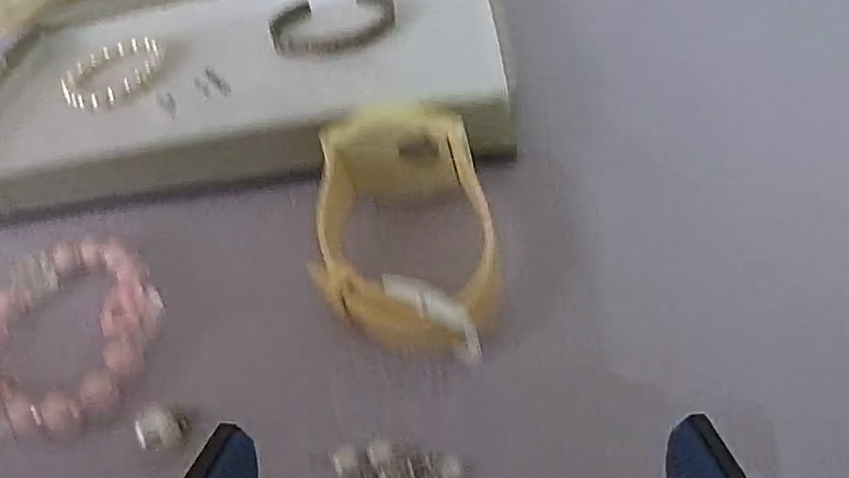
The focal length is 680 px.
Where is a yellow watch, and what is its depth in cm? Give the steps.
Position in the image: (388, 152)
Edge pixels: (316, 222), (495, 239)
Size in the image = sqrt((495 - 316)**2 + (239 - 222)**2) = 180 px
Physical size ~ 5.7 cm
Distance = focal length * physical size / size in the image = 680 * 5.7 / 180 = 21.5 cm
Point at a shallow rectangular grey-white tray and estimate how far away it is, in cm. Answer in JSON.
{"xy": [11, 152], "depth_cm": 28.7}
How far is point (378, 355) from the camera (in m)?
0.184
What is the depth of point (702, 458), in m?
0.099
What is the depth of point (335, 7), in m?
0.352
